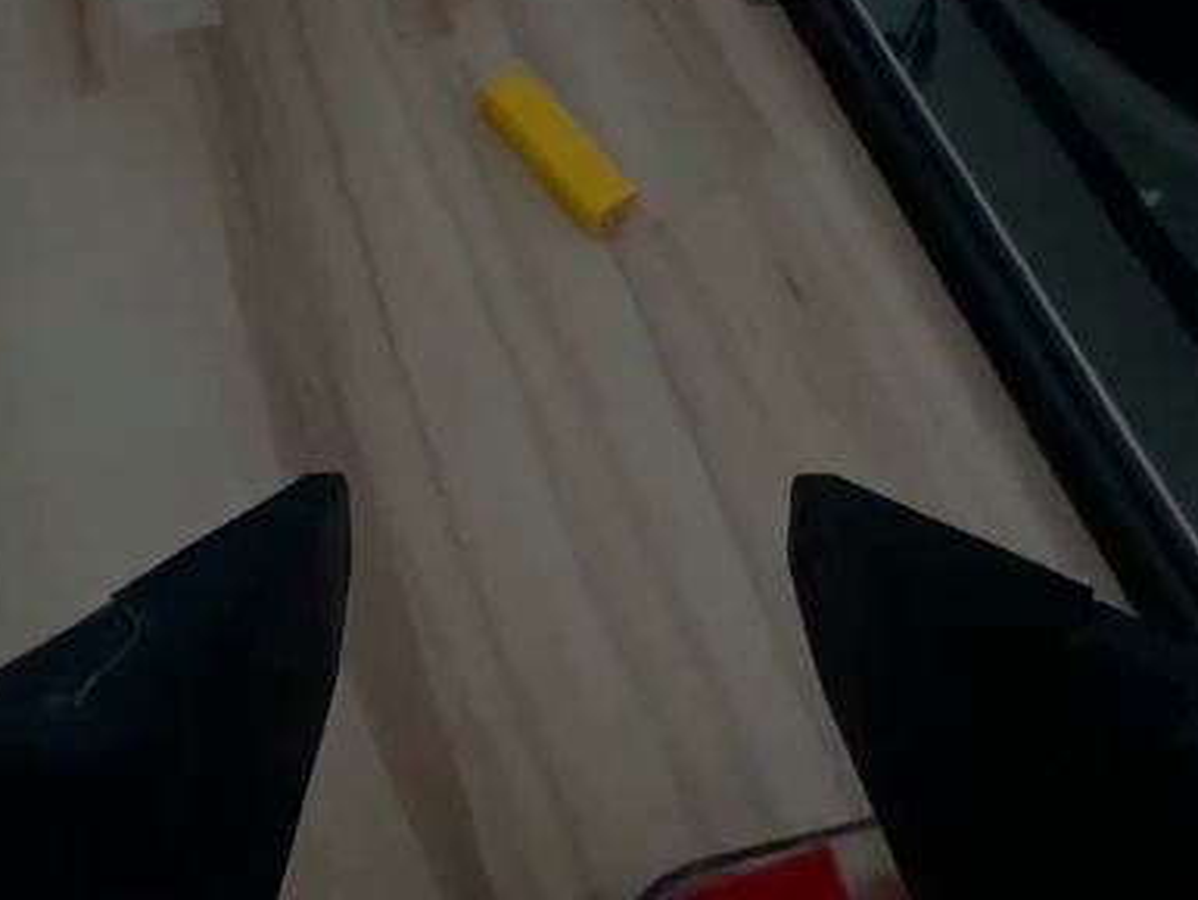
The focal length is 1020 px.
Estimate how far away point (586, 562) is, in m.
0.347
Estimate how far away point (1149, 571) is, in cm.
35.8
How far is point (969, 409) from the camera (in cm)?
39.0
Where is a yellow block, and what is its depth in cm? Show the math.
Location: (524, 110)
Edge pixels: (496, 81), (617, 219)
Size in the image = sqrt((617 - 496)^2 + (219 - 81)^2) = 184 px
True size ≈ 7.8 cm
Depth = focal length * true size / size in the image = 1020 * 7.8 / 184 = 43.2 cm
